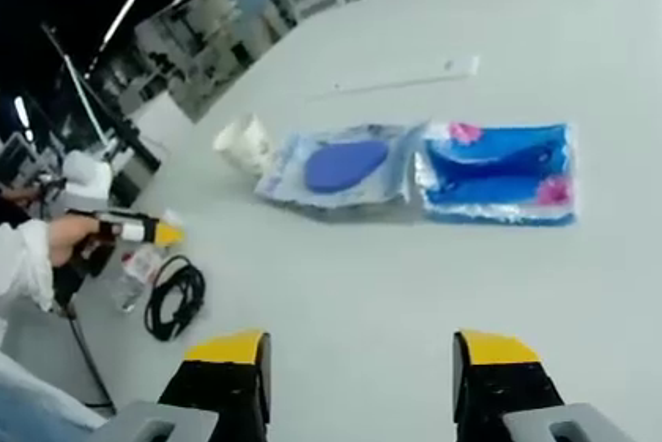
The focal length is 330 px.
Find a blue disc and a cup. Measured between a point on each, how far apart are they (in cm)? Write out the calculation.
Blue disc: at (338, 166), depth: about 36.4 cm
Cup: at (243, 146), depth: about 39.1 cm
Difference across the image: about 12.1 cm
Depth difference = 39.1 - 36.4 = 2.7 cm
Total distance = sqrt(difference across the image^2 + depth difference^2) = sqrt(12.1^2 + 2.7^2) = 12.4 cm
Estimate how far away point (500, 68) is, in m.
0.376
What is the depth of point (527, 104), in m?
0.312
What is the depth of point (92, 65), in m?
4.011
